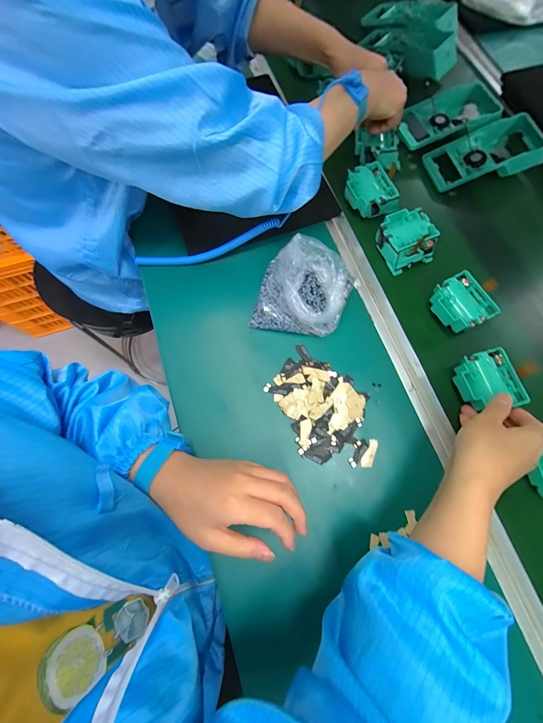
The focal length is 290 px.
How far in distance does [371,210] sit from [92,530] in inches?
21.02

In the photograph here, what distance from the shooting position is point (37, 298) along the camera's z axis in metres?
1.004

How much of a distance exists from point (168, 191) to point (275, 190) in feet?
0.404

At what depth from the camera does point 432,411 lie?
15.16 inches

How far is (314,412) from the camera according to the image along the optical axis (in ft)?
1.230

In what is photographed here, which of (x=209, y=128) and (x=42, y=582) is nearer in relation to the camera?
(x=42, y=582)

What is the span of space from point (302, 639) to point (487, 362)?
38.6cm

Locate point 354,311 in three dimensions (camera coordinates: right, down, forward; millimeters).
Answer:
(121, -74, 428)

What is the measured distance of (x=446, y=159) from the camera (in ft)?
1.726

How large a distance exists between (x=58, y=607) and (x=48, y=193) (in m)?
0.438

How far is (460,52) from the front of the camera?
0.641 meters

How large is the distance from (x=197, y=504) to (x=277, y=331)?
0.239 metres

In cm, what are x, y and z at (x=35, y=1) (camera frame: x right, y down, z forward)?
(-16.7, -25.5, 20.7)

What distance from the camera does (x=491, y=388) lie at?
1.200 feet

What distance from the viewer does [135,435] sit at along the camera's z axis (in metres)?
0.314

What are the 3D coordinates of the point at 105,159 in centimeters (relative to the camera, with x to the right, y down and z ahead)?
(-17.1, -20.8, 30.0)

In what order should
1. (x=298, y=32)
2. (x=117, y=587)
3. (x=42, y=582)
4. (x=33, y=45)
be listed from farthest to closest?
1. (x=298, y=32)
2. (x=33, y=45)
3. (x=117, y=587)
4. (x=42, y=582)

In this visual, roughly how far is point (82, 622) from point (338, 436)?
0.944 feet

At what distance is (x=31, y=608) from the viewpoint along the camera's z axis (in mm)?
168

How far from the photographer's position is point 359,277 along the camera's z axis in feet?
1.454

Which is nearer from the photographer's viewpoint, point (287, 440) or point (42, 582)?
point (42, 582)

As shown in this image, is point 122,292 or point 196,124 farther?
point 122,292

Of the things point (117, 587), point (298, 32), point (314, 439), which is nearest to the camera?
point (117, 587)
